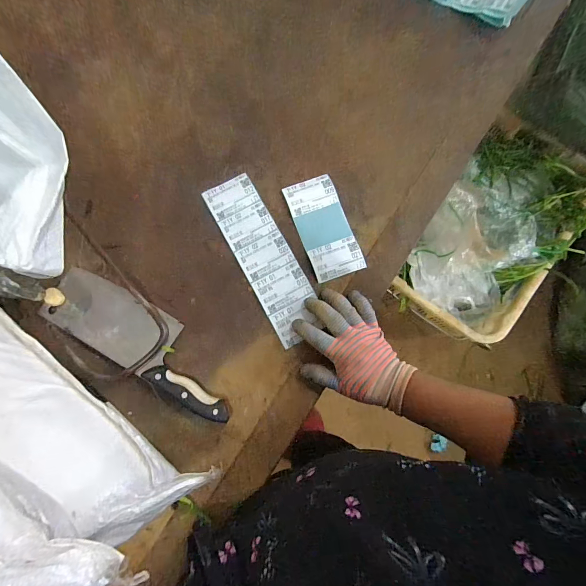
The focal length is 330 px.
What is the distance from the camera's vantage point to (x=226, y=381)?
440mm

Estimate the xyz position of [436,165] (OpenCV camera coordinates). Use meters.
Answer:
(0.215, -0.191, 0.497)

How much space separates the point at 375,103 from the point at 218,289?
0.381 meters

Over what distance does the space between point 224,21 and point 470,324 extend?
0.962 meters

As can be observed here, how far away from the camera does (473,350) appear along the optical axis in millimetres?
1245

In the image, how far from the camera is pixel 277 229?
18.58 inches

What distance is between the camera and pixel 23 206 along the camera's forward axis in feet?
0.991

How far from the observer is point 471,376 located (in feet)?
4.124

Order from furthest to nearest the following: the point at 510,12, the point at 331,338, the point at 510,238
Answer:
the point at 510,238 > the point at 510,12 > the point at 331,338

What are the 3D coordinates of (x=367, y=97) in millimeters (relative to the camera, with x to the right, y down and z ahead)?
(118, -312, 528)

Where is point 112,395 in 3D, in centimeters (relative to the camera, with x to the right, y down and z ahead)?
(-23.3, 13.3, 42.7)

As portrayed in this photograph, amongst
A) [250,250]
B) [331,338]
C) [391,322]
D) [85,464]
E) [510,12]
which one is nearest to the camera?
[85,464]

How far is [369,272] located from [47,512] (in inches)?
15.92

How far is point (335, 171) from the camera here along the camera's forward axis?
1.629 feet

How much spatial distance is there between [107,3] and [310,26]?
345 mm

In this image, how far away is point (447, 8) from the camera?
0.552 m

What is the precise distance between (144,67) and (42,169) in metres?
0.310

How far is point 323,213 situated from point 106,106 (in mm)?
375

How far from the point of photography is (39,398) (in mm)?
328

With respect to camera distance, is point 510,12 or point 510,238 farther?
point 510,238

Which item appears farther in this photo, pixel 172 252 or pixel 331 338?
pixel 172 252

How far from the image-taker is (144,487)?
0.306 metres

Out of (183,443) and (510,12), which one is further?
(510,12)
